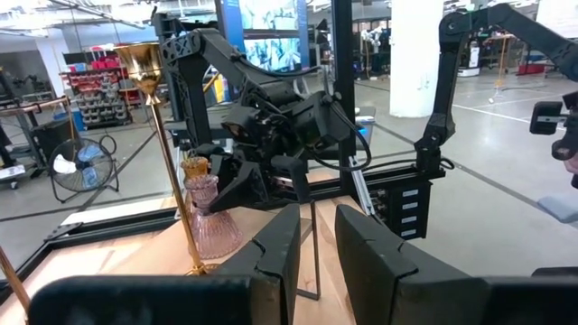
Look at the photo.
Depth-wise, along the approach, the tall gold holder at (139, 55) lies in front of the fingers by 5.5 inches.
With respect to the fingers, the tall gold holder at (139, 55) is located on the left.
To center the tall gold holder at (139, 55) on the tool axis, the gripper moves 5.0 inches left and 2.3 inches up.
